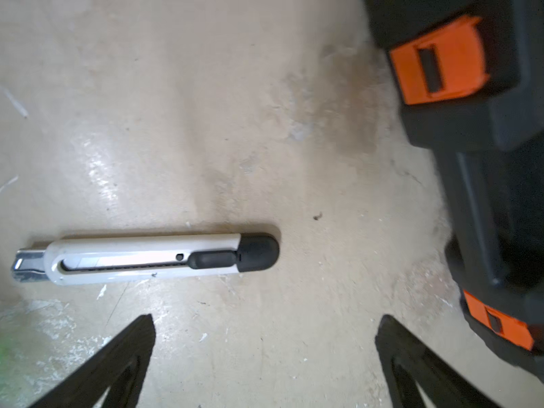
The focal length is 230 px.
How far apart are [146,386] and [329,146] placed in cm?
22.9

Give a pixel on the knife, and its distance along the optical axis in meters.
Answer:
[145,259], 0.148 meters

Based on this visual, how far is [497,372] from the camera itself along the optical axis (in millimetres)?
331

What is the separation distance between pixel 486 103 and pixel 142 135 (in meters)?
0.193

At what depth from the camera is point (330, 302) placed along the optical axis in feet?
0.700

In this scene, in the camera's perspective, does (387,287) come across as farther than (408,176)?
Yes

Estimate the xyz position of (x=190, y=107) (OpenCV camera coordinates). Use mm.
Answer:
(-51, -57, 143)

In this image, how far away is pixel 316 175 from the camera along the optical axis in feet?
0.584

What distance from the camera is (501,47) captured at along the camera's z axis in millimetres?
109

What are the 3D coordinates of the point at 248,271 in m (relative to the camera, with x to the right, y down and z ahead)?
(-0.018, 0.047, 0.170)

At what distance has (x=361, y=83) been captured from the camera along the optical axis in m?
0.169

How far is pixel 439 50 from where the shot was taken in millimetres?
121

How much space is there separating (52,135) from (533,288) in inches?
13.15

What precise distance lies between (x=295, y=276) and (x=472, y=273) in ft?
0.497

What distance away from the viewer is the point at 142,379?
8.7cm

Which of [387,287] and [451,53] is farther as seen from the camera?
[387,287]

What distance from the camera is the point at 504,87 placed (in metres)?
0.117

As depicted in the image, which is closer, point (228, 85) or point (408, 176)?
point (228, 85)
